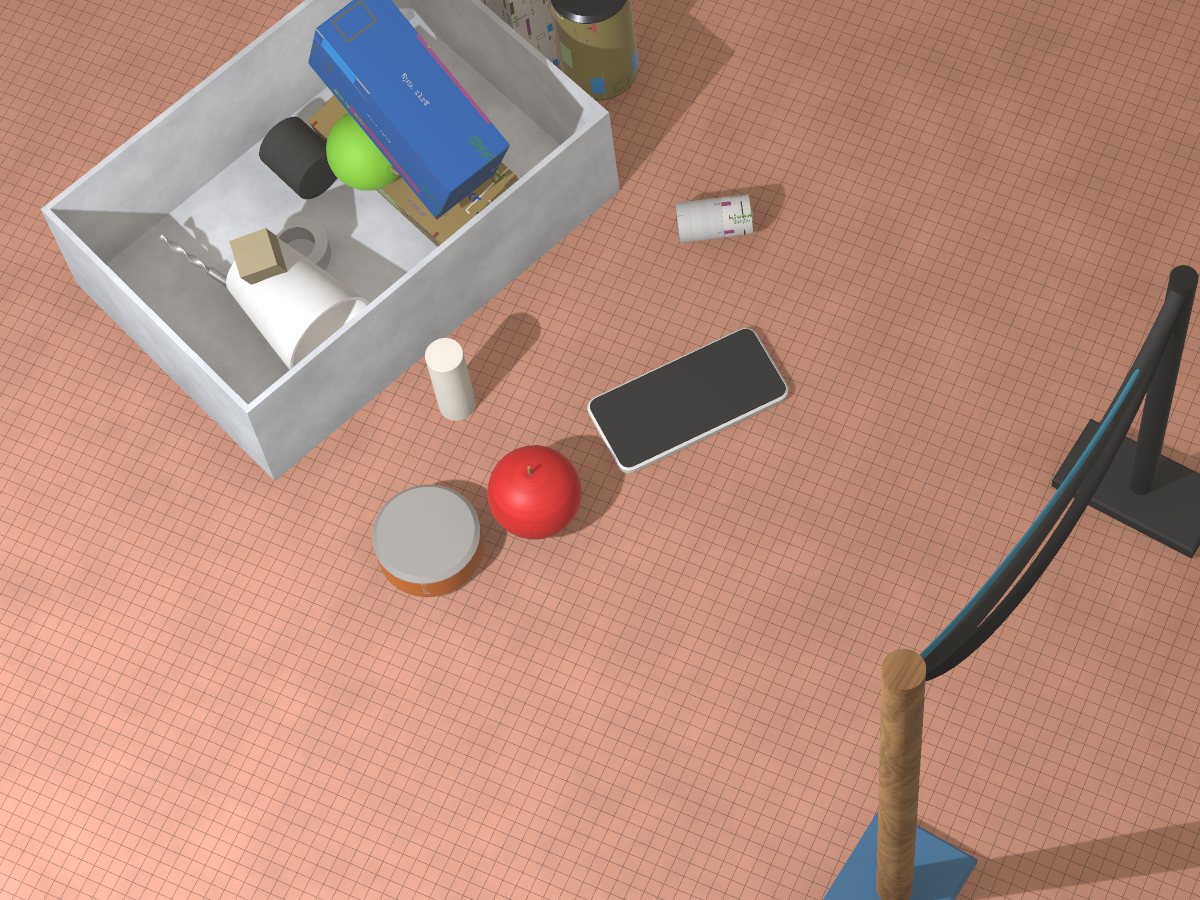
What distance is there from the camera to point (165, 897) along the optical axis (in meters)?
2.178

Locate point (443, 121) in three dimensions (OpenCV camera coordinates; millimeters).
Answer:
(-121, -254, 2244)

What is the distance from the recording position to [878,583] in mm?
2246

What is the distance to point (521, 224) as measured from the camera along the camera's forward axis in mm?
2335

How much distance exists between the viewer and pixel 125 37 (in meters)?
2.530

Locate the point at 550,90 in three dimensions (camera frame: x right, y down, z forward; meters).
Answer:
(-0.040, -0.294, 2.370)

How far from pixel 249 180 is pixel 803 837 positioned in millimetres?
743

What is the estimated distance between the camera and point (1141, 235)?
2364mm

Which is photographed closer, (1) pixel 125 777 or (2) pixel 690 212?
(1) pixel 125 777

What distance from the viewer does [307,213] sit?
2.432 meters

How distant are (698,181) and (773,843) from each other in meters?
0.581

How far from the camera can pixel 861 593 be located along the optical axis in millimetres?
2243

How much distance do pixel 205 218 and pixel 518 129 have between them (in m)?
0.274

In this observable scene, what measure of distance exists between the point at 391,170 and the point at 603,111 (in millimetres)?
181

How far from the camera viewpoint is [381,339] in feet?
7.529

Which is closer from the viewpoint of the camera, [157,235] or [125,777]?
[125,777]
